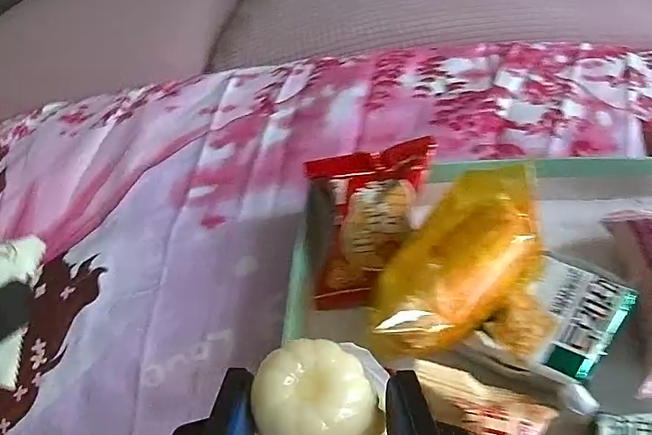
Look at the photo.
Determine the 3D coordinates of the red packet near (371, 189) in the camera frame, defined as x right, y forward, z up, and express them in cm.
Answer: (2.8, 24.3, 3.0)
